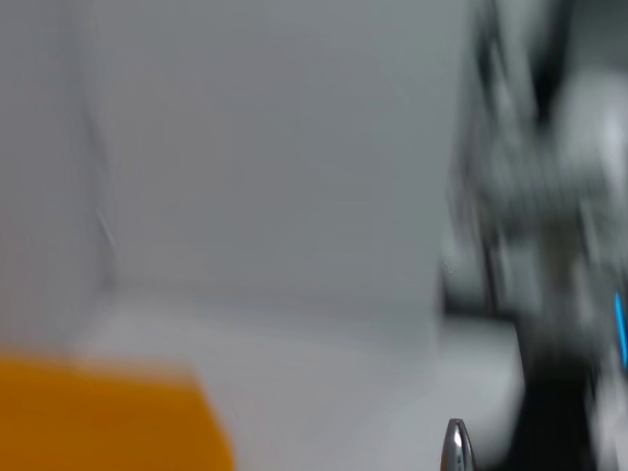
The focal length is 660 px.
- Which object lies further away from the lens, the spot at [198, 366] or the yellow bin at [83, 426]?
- the spot at [198, 366]
